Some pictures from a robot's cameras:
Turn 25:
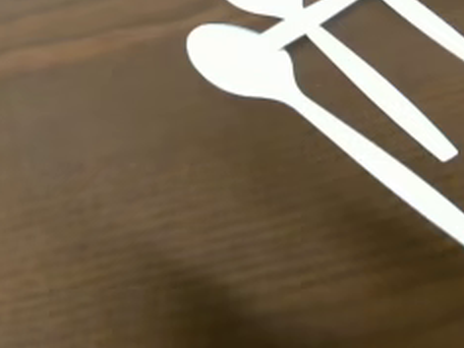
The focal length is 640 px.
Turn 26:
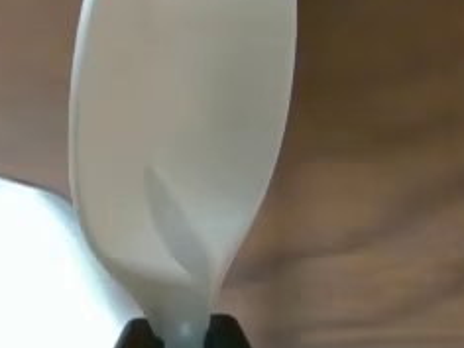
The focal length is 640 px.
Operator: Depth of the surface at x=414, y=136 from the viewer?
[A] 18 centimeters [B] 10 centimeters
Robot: [A]
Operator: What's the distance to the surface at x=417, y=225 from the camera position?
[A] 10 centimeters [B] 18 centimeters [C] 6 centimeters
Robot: [B]
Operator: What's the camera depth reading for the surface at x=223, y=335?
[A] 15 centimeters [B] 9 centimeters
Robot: [B]
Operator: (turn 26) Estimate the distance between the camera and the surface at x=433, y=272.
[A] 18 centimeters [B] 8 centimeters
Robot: [A]
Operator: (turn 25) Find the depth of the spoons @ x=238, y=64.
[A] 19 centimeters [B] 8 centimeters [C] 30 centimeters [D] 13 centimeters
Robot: [C]
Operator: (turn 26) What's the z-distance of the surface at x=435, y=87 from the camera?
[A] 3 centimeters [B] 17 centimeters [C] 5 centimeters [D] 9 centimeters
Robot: [B]
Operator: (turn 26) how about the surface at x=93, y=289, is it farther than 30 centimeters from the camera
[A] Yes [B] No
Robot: [B]
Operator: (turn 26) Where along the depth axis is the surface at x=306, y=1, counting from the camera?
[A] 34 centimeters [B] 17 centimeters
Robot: [B]
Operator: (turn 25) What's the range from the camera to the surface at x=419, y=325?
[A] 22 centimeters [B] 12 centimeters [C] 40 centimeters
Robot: [A]
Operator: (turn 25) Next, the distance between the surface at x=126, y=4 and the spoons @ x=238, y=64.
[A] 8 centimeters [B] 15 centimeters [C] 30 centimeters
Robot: [A]
